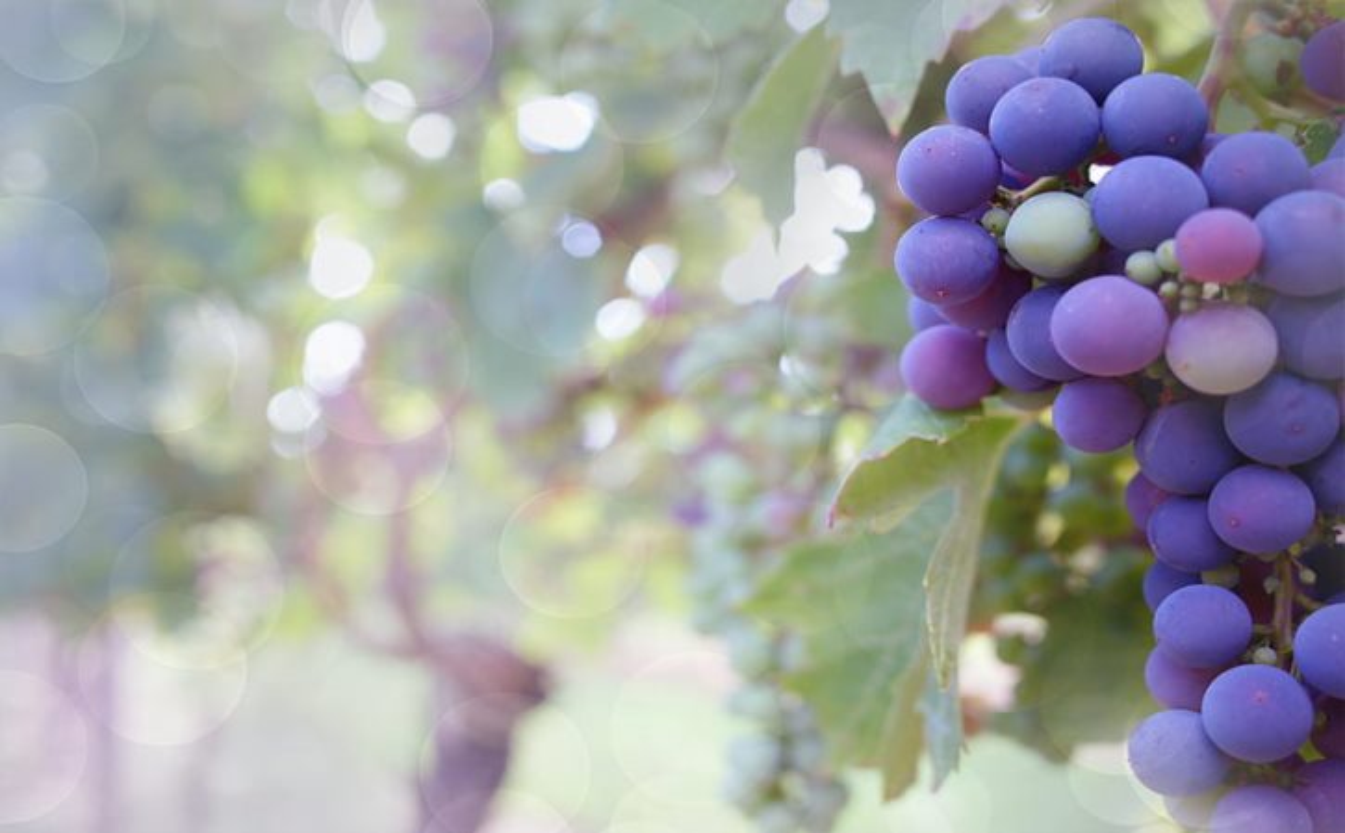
The grape leaf @ 867,642 has a depth from the camera of 16 in.
The distance separating the purple grape @ 1145,201 and the grape leaf @ 867,642 is roughly 6 in.
